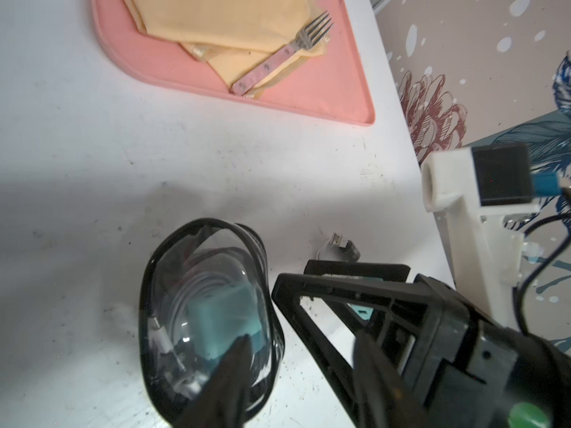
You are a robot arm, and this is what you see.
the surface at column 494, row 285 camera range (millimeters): 112
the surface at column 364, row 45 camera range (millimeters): 479
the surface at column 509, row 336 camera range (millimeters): 88
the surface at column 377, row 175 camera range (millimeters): 398
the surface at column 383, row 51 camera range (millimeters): 537
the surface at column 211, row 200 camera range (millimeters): 207
